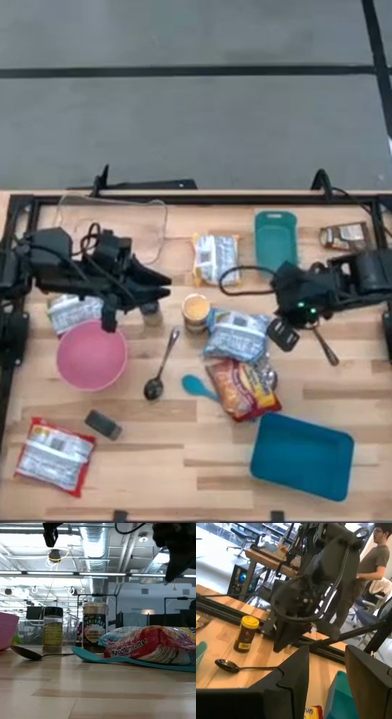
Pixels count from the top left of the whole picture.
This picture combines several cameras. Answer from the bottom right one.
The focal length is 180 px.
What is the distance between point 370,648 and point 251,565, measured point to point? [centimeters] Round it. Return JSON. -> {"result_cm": 152}
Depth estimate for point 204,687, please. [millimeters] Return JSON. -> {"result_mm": 413}
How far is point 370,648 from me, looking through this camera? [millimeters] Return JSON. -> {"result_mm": 666}
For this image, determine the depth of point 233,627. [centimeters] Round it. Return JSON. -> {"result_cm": 65}
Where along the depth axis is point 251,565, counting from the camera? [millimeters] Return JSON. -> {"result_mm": 1829}
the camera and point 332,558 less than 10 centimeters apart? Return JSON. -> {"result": false}
